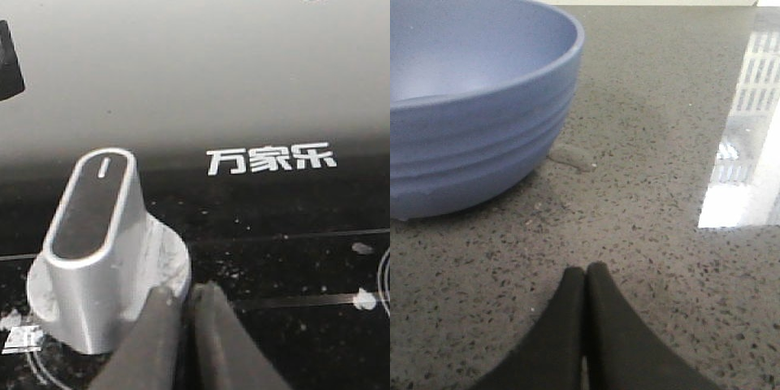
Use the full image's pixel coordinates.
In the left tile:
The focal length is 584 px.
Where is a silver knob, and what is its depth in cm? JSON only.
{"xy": [102, 245], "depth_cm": 13.5}
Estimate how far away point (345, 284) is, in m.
0.170
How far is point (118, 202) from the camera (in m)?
0.147
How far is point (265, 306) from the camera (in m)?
0.166
